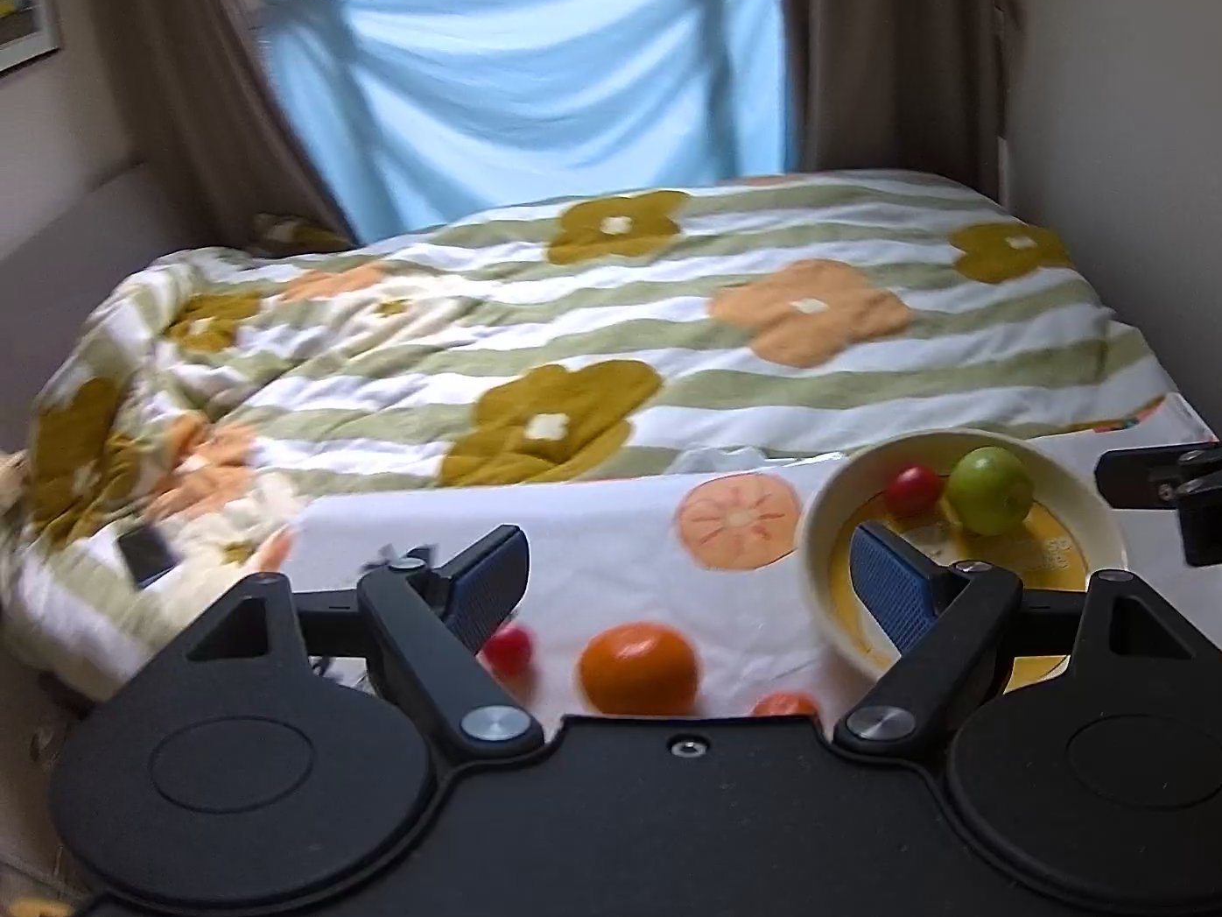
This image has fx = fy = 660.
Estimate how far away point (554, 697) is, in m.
0.321
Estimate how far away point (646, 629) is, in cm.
30.5
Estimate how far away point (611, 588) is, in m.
0.379
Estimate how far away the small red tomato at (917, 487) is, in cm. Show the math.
Actual size ≈ 3.6 cm
Opposite edges: (892, 513), (934, 471)
Size in pixels = √((934 − 892)² + (513 − 471)²) = 59 px
Distance from the camera = focal length × actual size / size in pixels = 660 × 3.6 / 59 = 40.3 cm
